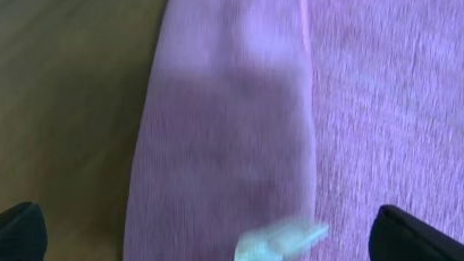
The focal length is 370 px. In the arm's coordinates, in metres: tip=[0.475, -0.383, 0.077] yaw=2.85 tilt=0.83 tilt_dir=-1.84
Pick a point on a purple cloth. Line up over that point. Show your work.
Purple cloth: at (356, 82)
Where the gripper would land: (204, 228)
Gap right in the image ≈ 0.077 m
Gap up in the image ≈ 0.072 m
Image right, in the arm's axes = (cos(yaw), sin(yaw)) = (cos(2.85), sin(2.85)) = (-0.958, 0.287)
Image up, in the arm's axes = (-sin(yaw), cos(yaw)) = (-0.287, -0.958)
Move = gap right × image right + gap up × image up = 0.077 × (-0.958, 0.287) + 0.072 × (-0.287, -0.958) = (-0.094, -0.047) m
Goal = tip + move = (0.475, -0.383) + (-0.094, -0.047) = (0.381, -0.430) m
Distance to move = √((-0.094)² + (-0.047)²) = 0.105 m
Lined up before the move (within 0.02 m)? 0.105 ≥ 0.02, so no
